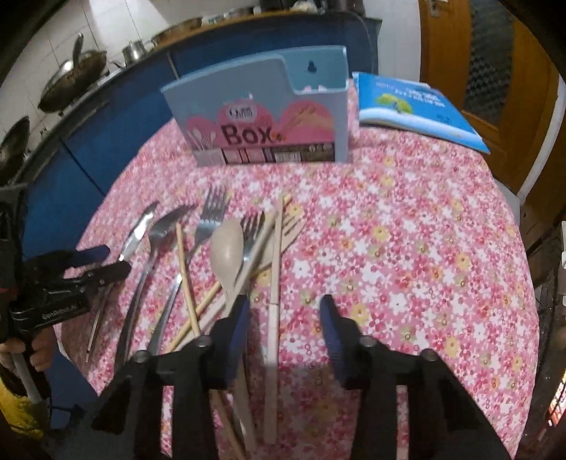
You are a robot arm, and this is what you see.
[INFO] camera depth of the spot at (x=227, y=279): 14cm.
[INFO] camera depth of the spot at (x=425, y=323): 11cm.
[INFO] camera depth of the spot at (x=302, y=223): 17cm.
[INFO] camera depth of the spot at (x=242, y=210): 19cm.
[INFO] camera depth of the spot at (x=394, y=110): 23cm.
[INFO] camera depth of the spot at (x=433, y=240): 14cm.
